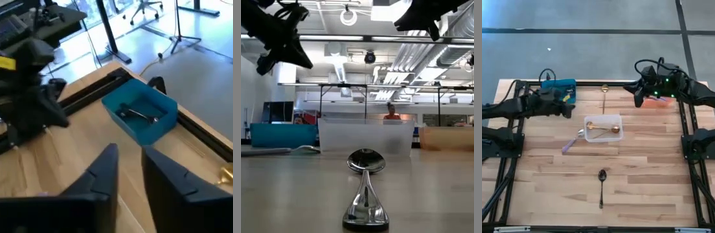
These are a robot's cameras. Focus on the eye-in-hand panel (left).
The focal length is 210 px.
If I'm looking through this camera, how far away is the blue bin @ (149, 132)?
Approx. 478 mm

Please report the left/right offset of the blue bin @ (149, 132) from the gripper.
Right: 68 mm

